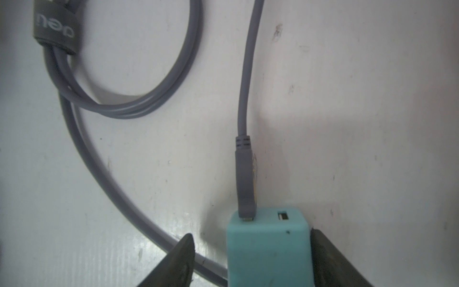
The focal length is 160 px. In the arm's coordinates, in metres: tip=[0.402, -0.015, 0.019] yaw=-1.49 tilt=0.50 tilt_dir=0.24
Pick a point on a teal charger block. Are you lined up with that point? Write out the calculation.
Teal charger block: at (268, 254)
Spot straight below the gripper: (247, 241)
Gap right in the image ≈ 0.009 m
Gap up in the image ≈ 0.005 m, ignoring height (the point only appears below the landing spot because of the viewpoint)
Image right, in the arm's axes = (cos(yaw), sin(yaw)) = (cos(-1.49), sin(-1.49)) = (0.081, -0.997)
Image up, in the arm's axes = (-sin(yaw), cos(yaw)) = (0.997, 0.081)
Move = gap right * image right + gap up * image up = 0.009 * (0.081, -0.997) + 0.005 * (0.997, 0.081) = (0.006, -0.009) m
Goal = tip + move = (0.402, -0.015) + (0.006, -0.009) = (0.408, -0.024) m
Distance to move = sqrt(0.006^2 + (-0.009)^2) = 0.011 m
Lined up (within 0.02 m)? 0.011 < 0.02, so yes
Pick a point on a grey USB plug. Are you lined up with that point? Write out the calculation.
Grey USB plug: at (244, 173)
Spot straight below the gripper: (247, 241)
Gap right in the image ≈ -0.002 m
Gap up in the image ≈ 0.038 m
Image right, in the arm's axes = (cos(yaw), sin(yaw)) = (cos(-1.49), sin(-1.49)) = (0.081, -0.997)
Image up, in the arm's axes = (-sin(yaw), cos(yaw)) = (0.997, 0.081)
Move = gap right * image right + gap up * image up = -0.002 * (0.081, -0.997) + 0.038 * (0.997, 0.081) = (0.038, 0.005) m
Goal = tip + move = (0.402, -0.015) + (0.038, 0.005) = (0.440, -0.010) m
Distance to move = sqrt(0.038^2 + 0.005^2) = 0.038 m
Lined up (within 0.02 m)? 0.038 >= 0.02, so no
